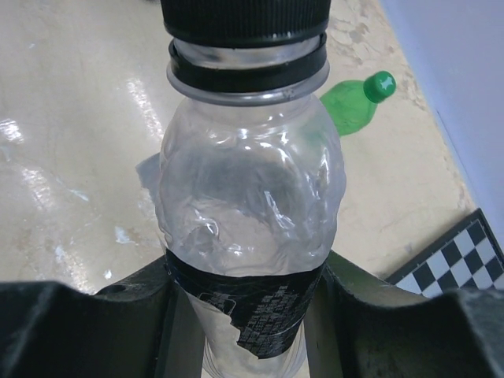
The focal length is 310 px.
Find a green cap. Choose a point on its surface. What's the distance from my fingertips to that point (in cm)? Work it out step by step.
Where the fingertips would meet: at (255, 231), depth ≈ 14.9 cm
Green cap: at (383, 85), depth ≈ 33.3 cm
Ahead = object depth − fingertip depth = 33.3 − 14.9 = 18.4 cm
Right of the fingertips ≈ 13.6 cm
Down from the fingertips ≈ -13.5 cm
Straight-line distance = √(ahead² + right² + down²) = √(18.4² + 13.6² + (-13.5)²) = 26.6 cm
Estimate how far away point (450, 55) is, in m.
0.53
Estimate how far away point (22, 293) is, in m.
0.03
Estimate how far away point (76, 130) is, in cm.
37.9
